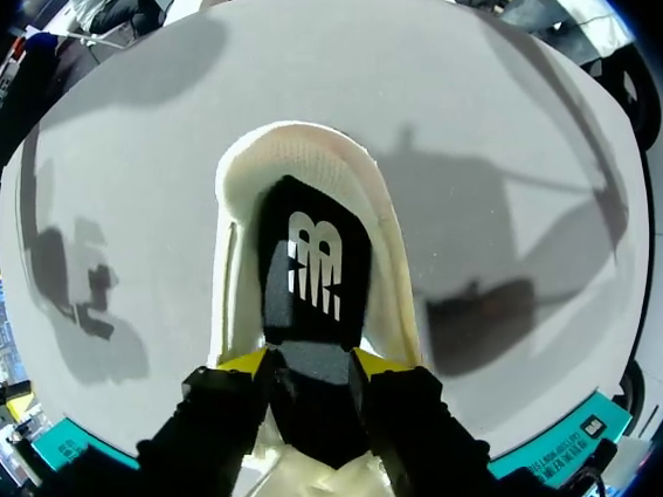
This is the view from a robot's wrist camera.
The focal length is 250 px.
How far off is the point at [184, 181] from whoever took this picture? 16.9 cm.
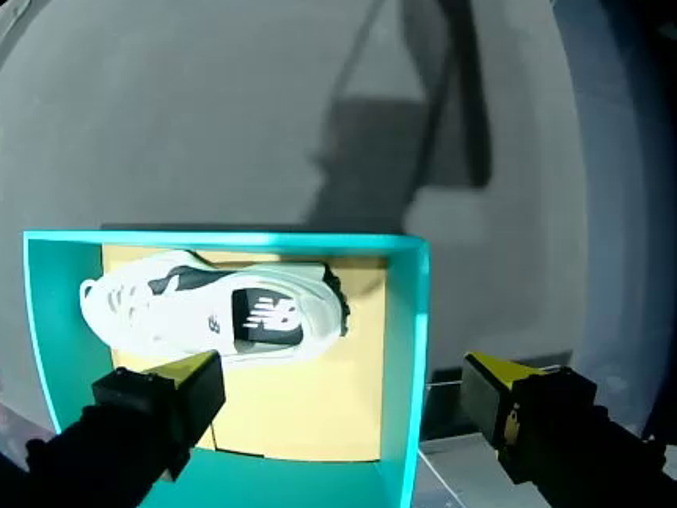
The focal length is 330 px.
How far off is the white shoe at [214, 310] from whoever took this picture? 25.9 cm.
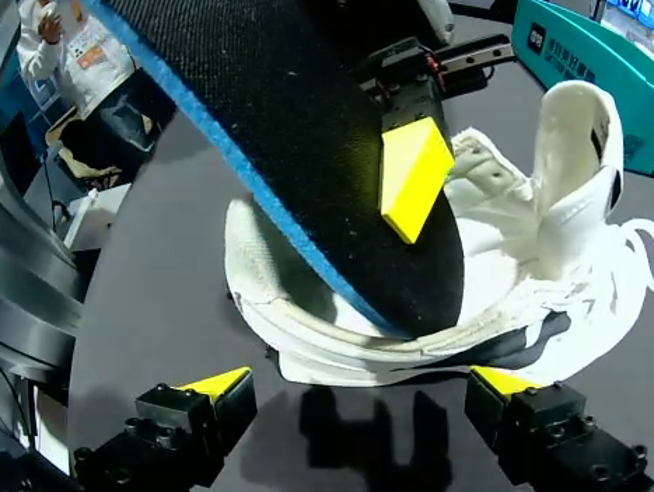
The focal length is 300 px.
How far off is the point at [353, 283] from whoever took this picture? 7.4 cm.
